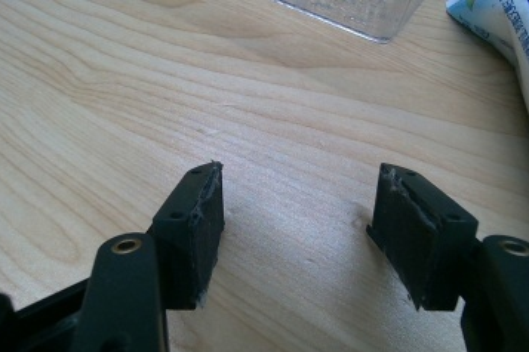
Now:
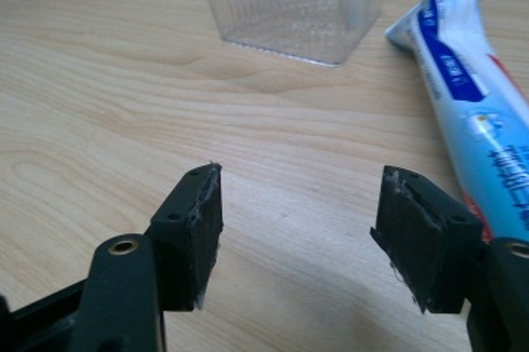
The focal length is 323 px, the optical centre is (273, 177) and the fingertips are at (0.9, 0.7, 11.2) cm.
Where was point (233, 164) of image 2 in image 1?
[236, 169]
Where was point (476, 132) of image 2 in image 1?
out of view
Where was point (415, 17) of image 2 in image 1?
out of view
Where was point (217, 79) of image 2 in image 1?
[218, 35]
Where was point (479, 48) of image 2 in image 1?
out of view
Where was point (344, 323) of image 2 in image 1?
out of view
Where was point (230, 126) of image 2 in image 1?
[234, 109]
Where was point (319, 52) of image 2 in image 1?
[361, 19]
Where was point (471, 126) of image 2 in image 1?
out of view
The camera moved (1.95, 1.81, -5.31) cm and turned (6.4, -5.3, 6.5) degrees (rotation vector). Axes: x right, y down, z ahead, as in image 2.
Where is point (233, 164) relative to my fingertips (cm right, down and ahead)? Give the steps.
Same point in image 1: (236, 169)
Lens distortion: small
With the camera's turn undone = (236, 169) rotated by (-6.4, 5.3, -6.5) degrees = (267, 208)
Shift in y = 208 - 164 = 44 px
Pixels from centre = 208 - 177 = 31 px
Depth = (focal length * move down - pixels from centre * move ahead) / shift = (323 * 1.81 - 31 * (-5.31)) / 44 = (584.63 - (-164.61)) / 44 = 749.24 / 44 = 17.0 cm
Right of the camera = (x - centre x) * depth / focal length = (233 - 273) * 17.0 / 323 = -2.1 cm
Down from the camera = (y - centre y) * depth / focal length = (164 - 177) * 17.0 / 323 = -0.7 cm
From the fingertips = (right, down, depth) - fingertips = (-2.1, -0.7, 17.0) - (0.9, 0.7, 11.2) = (-3.0, -1.4, 5.8) cm
Between the fingers? no
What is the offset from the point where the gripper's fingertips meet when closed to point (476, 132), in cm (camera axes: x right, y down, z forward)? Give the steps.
Same point in image 1: out of view, so can't triangulate
Depth: about 12.1 cm
Right of the camera = (x - centre x) * depth / focal length = (476 - 273) * 12.1 / 323 = 7.6 cm
Down from the camera = (y - centre y) * depth / focal length = (132 - 177) * 12.1 / 323 = -1.7 cm
From the fingertips = (right, down, depth) - fingertips = (7.6, -1.7, 12.1) - (0.9, 0.7, 11.2) = (6.7, -2.4, 0.9) cm
Between the fingers? no
